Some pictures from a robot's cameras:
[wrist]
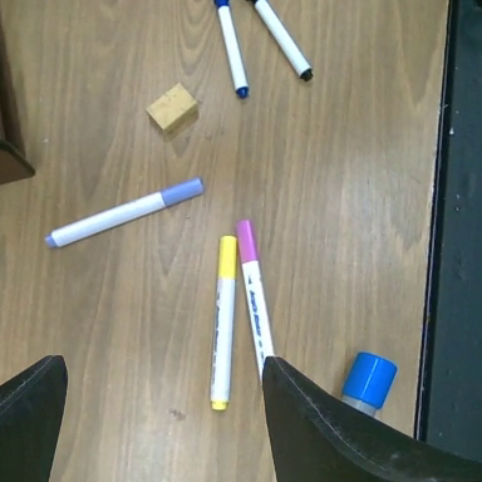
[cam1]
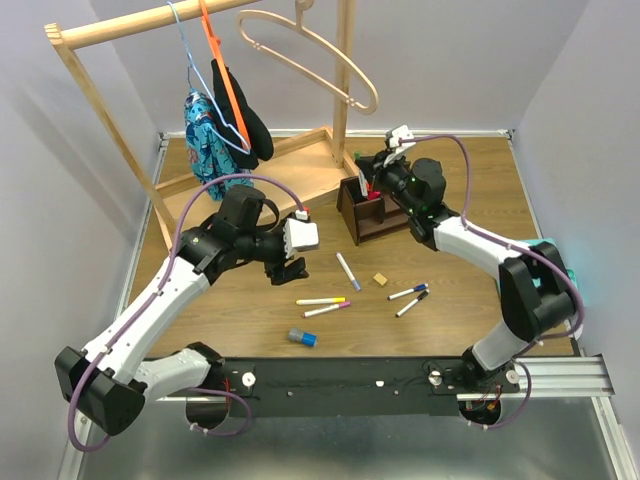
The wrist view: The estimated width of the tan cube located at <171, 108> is 3.5 cm.
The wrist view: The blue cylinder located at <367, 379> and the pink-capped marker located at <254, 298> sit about 9.1 cm from each other.
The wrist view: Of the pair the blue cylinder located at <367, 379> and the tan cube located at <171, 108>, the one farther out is the tan cube.
